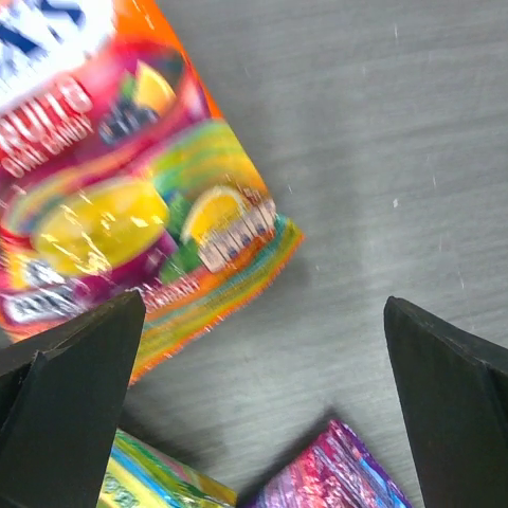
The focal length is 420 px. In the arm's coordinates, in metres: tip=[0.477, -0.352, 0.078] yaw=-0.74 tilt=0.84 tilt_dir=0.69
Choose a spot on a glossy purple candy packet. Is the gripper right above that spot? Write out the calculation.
Glossy purple candy packet: pixel (337, 473)
Where the gripper would land: (252, 292)
Error right in the image ≈ 0.043 m
Error up in the image ≈ -0.090 m
Image right, in the arm's axes = (cos(yaw), sin(yaw)) = (cos(-0.74), sin(-0.74)) = (0.738, -0.674)
Image up, in the arm's axes = (-sin(yaw), cos(yaw)) = (0.674, 0.738)
Move = error right · image right + error up · image up = 0.043 · (0.738, -0.674) + (-0.090) · (0.674, 0.738) = (-0.029, -0.095) m
Goal = tip + move = (0.477, -0.352) + (-0.029, -0.095) = (0.448, -0.447) m
Length of the move = √((-0.029)² + (-0.095)²) = 0.099 m
Lined up (within 0.02 m)? 0.099 ≥ 0.02, so no
